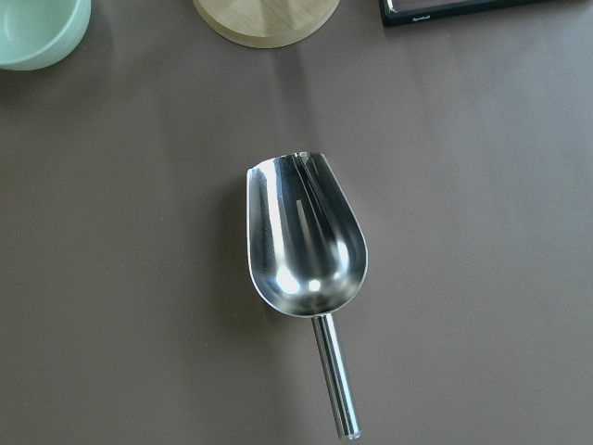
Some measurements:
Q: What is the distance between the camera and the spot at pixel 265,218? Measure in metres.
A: ~0.369 meters
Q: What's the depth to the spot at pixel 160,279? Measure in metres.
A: ~0.393 meters
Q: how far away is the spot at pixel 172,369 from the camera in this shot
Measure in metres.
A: ~0.387 meters
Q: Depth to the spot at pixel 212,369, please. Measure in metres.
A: ~0.386 meters
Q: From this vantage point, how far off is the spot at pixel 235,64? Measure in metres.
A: ~0.403 meters
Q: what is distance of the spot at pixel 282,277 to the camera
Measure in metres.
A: ~0.364 meters
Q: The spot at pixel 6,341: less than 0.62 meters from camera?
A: yes
